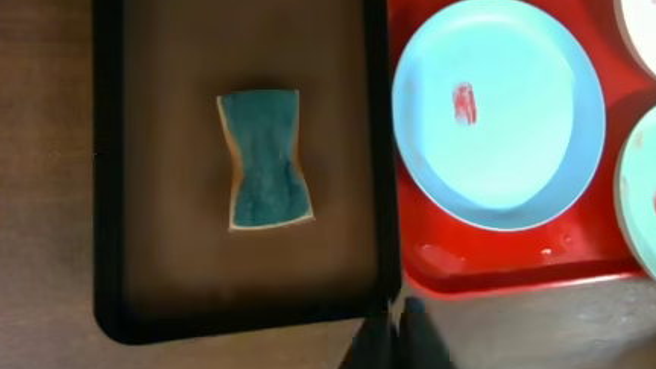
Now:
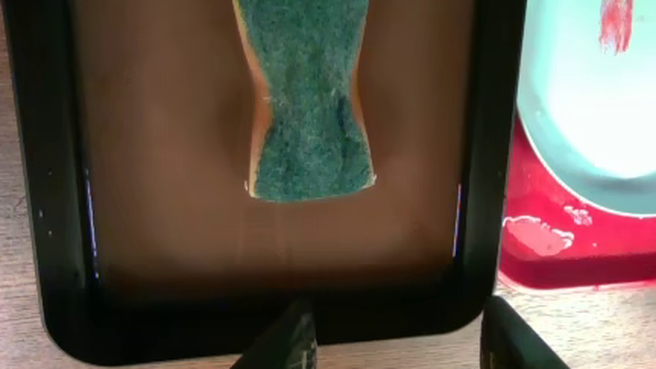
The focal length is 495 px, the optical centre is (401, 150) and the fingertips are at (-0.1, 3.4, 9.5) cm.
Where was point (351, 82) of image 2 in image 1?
[293, 149]
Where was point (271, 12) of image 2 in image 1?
[240, 110]
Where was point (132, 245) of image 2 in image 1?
[149, 275]
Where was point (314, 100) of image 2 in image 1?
[269, 160]
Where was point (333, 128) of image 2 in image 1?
[282, 178]
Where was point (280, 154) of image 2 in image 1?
[249, 195]
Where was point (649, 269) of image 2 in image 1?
[534, 277]
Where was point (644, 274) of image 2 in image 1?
[531, 280]
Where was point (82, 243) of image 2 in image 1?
[116, 276]
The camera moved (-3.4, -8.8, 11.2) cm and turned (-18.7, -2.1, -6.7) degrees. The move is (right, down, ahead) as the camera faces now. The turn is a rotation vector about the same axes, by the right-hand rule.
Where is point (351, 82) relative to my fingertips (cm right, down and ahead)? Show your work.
In image 1: (293, 149)
Lens distortion: small
With the camera's turn undone = (293, 149) rotated by (18.7, 2.1, 6.7) degrees = (317, -30)
Disparity in y = -30 − 82 = -112 px
Pixels from centre = -30 − 150 = -180 px
Depth = (focal length × move down − pixels from centre × move ahead) ÷ disparity = (495 × (-8.8) − (-180) × 11.2) ÷ (-112) = (-4356 − (-2016)) ÷ (-112) = -2340 ÷ (-112) = 20.9 cm
Right of the camera = (x − centre x) × depth ÷ focal length = (351 − 401) × 20.9 ÷ 495 = -2.1 cm
Down from the camera = (y − centre y) × depth ÷ focal length = (82 − 150) × 20.9 ÷ 495 = -2.9 cm
From the fingertips = (right, down, depth) − fingertips = (-2.1, -2.9, 20.9) − (-0.1, 3.4, 9.5) = (-2.0, -6.3, 11.4) cm
If I closed now, would that point be between the fingertips? no
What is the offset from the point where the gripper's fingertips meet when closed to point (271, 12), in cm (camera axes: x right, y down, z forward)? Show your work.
In image 1: (240, 110)
Lens distortion: small
With the camera's turn undone = (240, 110) rotated by (18.7, 2.1, 6.7) degrees = (262, -81)
Disparity in y = -81 − 12 = -93 px
Pixels from centre = -81 − 150 = -231 px
Depth = (focal length × move down − pixels from centre × move ahead) ÷ disparity = (495 × (-8.8) − (-231) × 11.2) ÷ (-93) = (-4356 − (-2587.2)) ÷ (-93) = -1768.8 ÷ (-93) = 19.0 cm
Right of the camera = (x − centre x) × depth ÷ focal length = (271 − 401) × 19.0 ÷ 495 = -5.0 cm
Down from the camera = (y − centre y) × depth ÷ focal length = (12 − 150) × 19.0 ÷ 495 = -5.3 cm
From the fingertips = (right, down, depth) − fingertips = (-5.0, -5.3, 19.0) − (-0.1, 3.4, 9.5) = (-4.9, -8.7, 9.5) cm
If I closed now, would that point be between the fingertips? no
